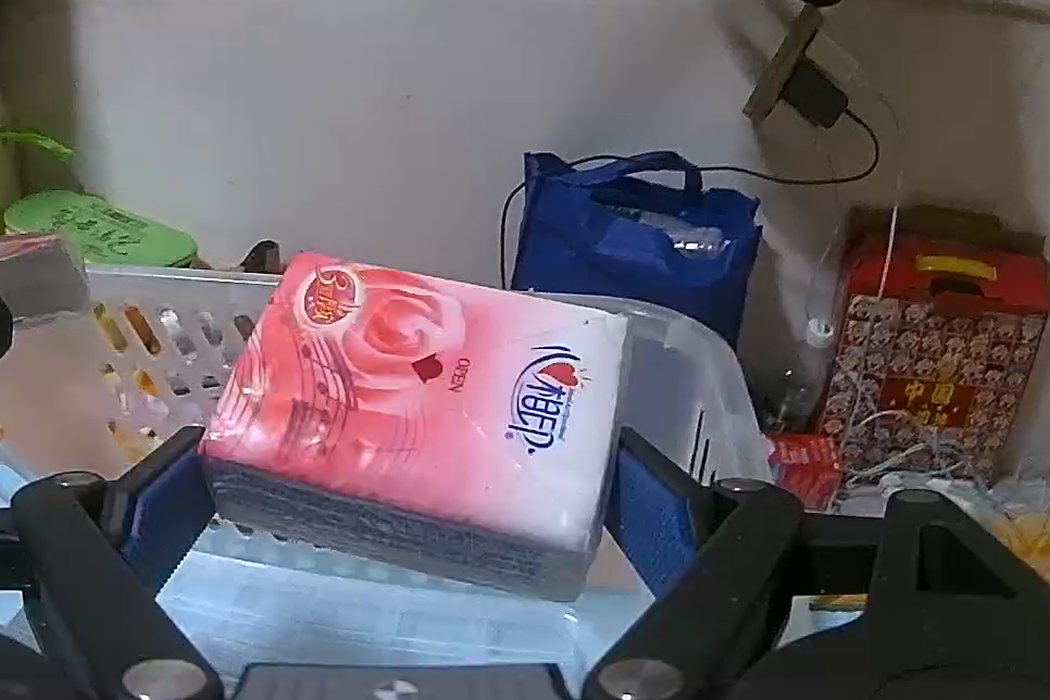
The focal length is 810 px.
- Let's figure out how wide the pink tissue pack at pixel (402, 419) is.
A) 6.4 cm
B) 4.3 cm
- A) 6.4 cm
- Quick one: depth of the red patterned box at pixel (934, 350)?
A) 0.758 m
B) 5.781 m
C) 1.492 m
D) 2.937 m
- A) 0.758 m
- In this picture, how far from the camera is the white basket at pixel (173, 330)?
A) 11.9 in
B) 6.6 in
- A) 11.9 in
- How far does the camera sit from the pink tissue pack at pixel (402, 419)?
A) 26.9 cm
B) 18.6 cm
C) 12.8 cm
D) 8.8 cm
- C) 12.8 cm
